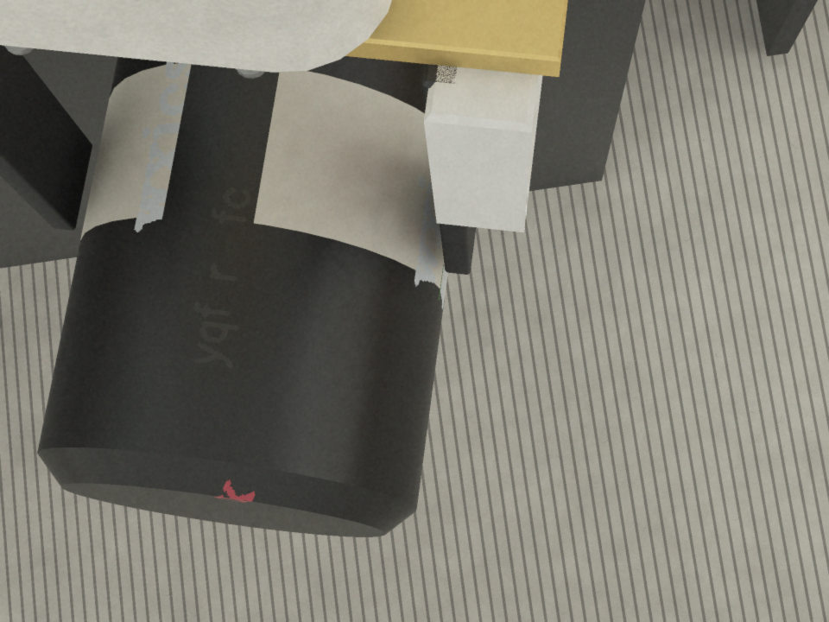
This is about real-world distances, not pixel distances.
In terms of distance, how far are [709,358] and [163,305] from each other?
986 millimetres

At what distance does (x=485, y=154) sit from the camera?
0.20 meters

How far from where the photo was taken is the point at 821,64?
123.2 cm

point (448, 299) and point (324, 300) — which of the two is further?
point (448, 299)

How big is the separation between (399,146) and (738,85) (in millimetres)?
1021

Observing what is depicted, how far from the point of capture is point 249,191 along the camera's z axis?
26.1 centimetres

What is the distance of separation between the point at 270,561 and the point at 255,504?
952mm

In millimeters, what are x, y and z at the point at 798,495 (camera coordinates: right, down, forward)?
(336, 161, 1165)

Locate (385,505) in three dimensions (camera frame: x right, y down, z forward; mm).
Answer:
(-6, 39, 269)

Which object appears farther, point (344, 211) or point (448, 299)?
point (448, 299)

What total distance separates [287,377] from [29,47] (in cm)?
8.7

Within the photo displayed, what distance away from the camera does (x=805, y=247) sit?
1.20 meters

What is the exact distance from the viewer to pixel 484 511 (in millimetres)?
1183

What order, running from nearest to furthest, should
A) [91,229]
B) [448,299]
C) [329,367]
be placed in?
[329,367], [91,229], [448,299]

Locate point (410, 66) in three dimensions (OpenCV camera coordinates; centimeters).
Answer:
(-0.1, -5.1, 28.0)

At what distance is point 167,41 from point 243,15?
0.61 inches

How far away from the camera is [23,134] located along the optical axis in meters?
0.26

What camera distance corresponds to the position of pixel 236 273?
25.7 centimetres

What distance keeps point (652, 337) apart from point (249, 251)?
973 millimetres

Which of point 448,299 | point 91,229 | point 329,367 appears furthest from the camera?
point 448,299

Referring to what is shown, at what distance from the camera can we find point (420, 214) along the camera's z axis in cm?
27.9

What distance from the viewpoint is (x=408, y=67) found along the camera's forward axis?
10.99 inches
